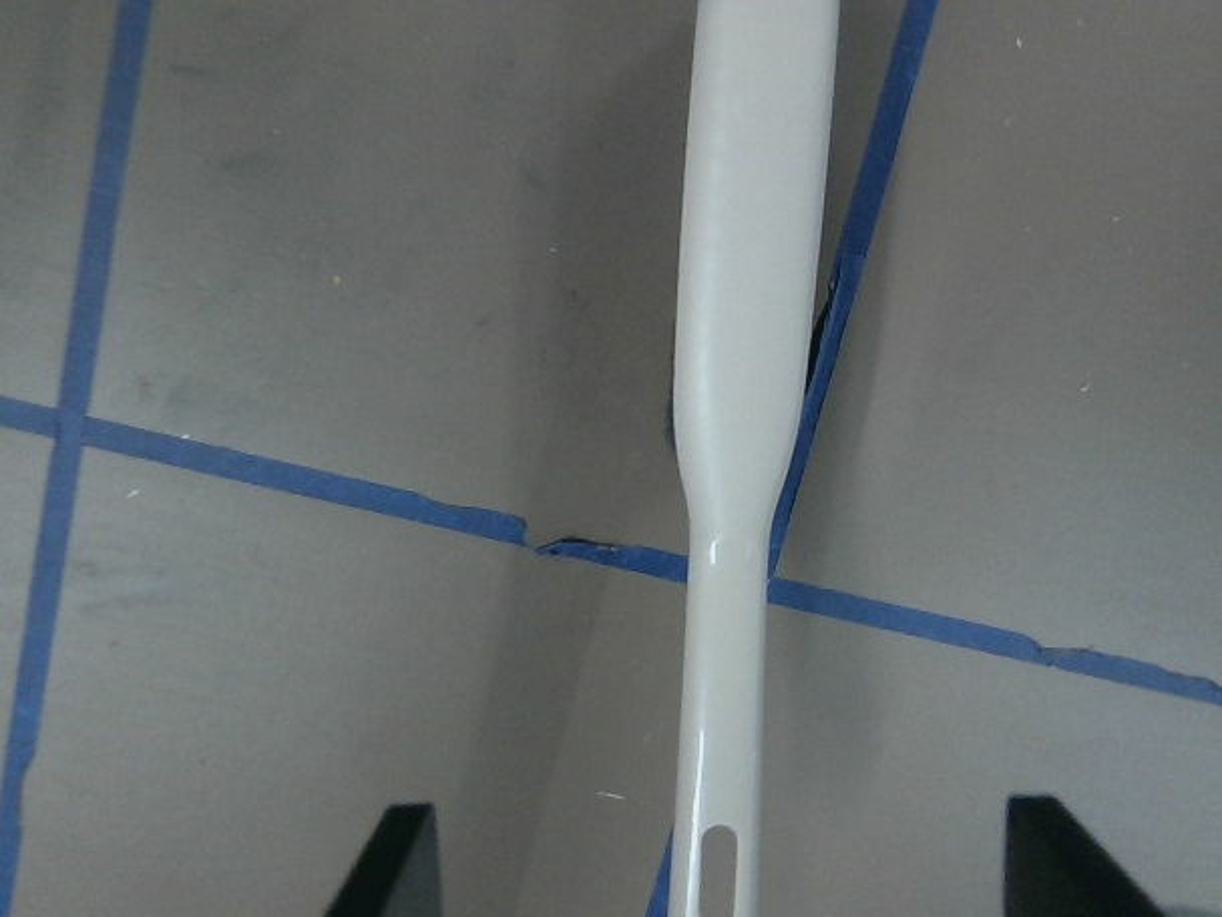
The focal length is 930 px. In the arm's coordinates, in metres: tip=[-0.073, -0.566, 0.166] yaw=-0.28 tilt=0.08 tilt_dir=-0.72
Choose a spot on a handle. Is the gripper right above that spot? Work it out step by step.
Handle: pixel (766, 51)
Spot straight below the gripper: (649, 583)
Gap right in the picture ≈ 0.028 m
Gap up in the picture ≈ 0.154 m
Picture right, in the arm's axes = (cos(yaw), sin(yaw)) = (cos(-0.28), sin(-0.28)) = (0.961, -0.276)
Picture up, in the arm's axes = (-sin(yaw), cos(yaw)) = (0.276, 0.961)
Move = gap right × picture right + gap up × picture up = 0.028 × (0.961, -0.276) + 0.154 × (0.276, 0.961) = (0.069, 0.140) m
New position = tip + move = (-0.073, -0.566) + (0.069, 0.140) = (-0.004, -0.426) m
Distance to move = √(0.069² + 0.140²) = 0.156 m
Lined up (within 0.02 m)? 0.156 ≥ 0.02, so no
